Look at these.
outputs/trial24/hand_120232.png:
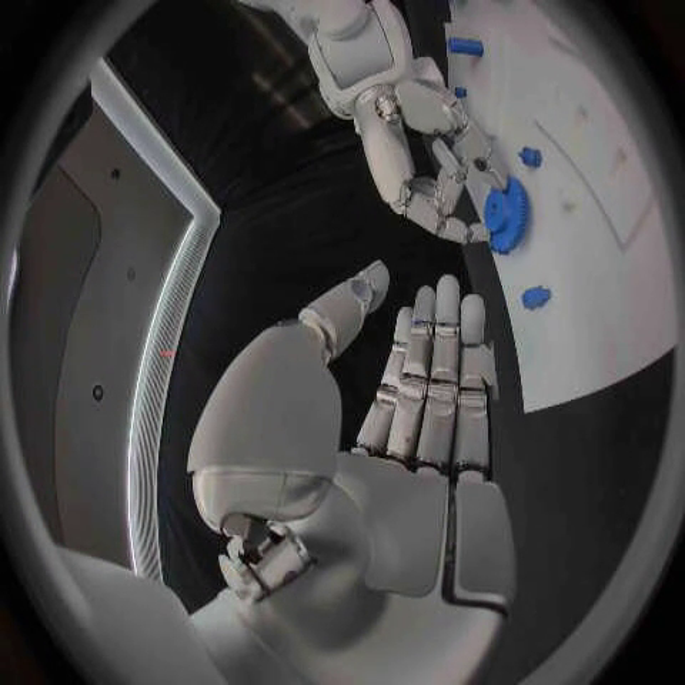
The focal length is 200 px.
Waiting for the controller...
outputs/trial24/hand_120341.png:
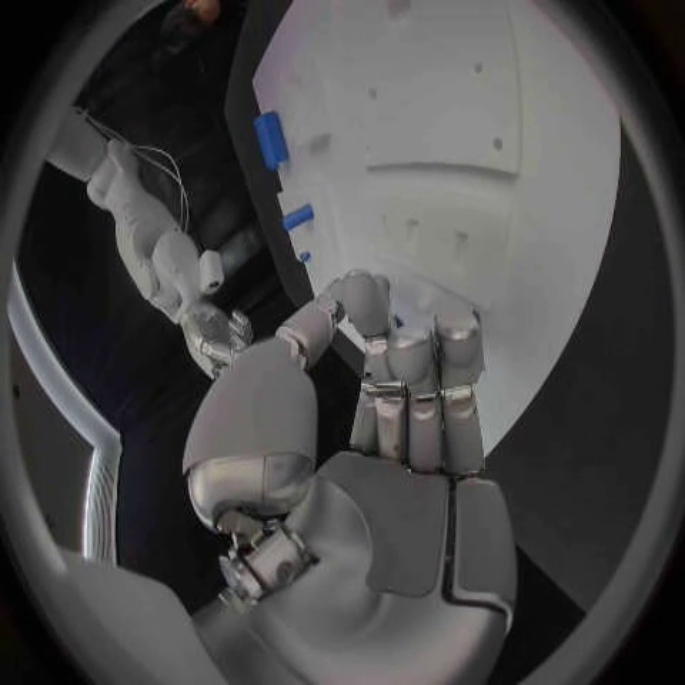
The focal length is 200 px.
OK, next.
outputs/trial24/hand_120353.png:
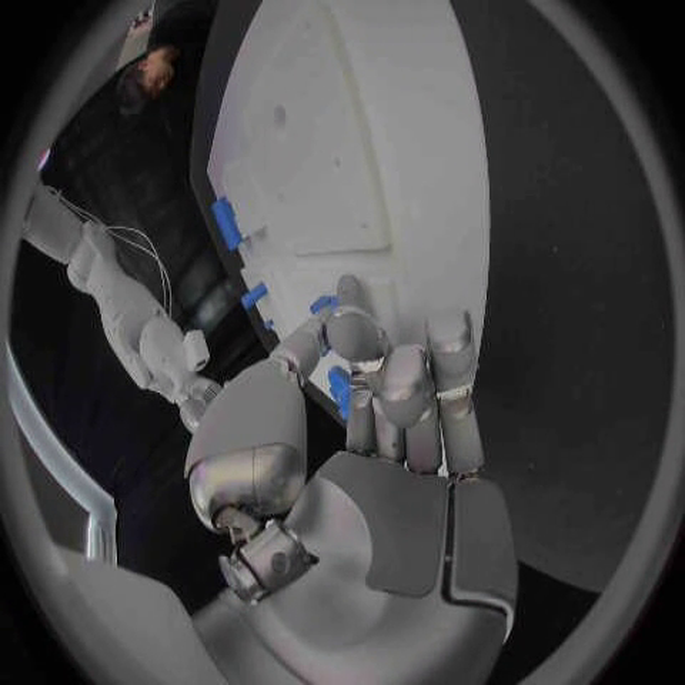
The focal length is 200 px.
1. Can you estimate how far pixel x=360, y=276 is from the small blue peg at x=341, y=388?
13.9 cm
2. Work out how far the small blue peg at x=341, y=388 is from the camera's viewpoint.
24.2 cm
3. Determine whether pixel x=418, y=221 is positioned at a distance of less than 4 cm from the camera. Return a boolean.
false
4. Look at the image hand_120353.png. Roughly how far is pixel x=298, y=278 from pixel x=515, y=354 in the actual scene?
19.0 cm
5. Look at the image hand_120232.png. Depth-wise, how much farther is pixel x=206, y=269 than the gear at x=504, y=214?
129.1 cm
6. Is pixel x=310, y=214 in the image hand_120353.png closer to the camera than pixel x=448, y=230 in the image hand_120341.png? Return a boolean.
false
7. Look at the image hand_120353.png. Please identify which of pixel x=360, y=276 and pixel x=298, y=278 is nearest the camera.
pixel x=360, y=276
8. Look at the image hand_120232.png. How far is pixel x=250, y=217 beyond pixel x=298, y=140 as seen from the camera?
25.6 cm
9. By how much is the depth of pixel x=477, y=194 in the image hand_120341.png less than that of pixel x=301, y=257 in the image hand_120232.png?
92.8 cm
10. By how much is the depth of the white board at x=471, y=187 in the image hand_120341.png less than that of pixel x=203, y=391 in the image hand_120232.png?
95.5 cm
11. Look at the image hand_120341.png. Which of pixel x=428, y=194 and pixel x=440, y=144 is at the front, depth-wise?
pixel x=440, y=144
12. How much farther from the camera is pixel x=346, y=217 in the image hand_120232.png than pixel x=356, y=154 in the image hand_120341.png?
84.6 cm
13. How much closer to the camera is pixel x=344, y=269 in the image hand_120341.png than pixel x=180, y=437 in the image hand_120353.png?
80.5 cm
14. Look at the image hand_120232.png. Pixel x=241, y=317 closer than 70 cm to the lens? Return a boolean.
false
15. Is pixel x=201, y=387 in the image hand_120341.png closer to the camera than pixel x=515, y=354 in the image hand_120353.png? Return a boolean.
false
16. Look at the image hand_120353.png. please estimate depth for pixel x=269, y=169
12.9 cm
